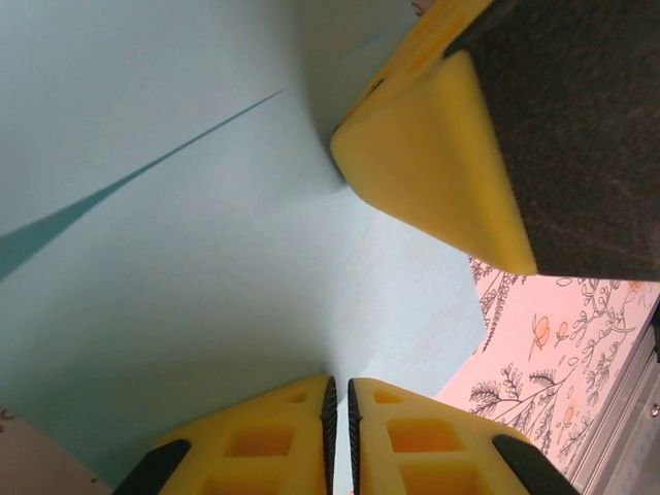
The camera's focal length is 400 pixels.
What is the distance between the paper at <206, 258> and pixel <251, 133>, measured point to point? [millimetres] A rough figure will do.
24 millimeters
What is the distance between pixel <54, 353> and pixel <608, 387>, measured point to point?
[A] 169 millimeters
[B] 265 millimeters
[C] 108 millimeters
[B]
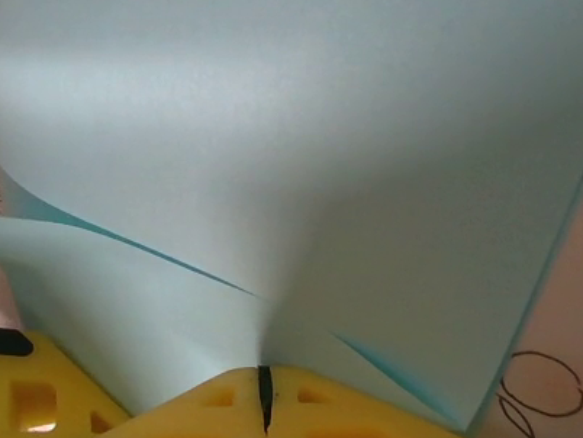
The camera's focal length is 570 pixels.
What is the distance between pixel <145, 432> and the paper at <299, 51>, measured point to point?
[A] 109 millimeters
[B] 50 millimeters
[B]
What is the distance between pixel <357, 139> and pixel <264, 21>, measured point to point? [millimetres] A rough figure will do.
18 millimeters
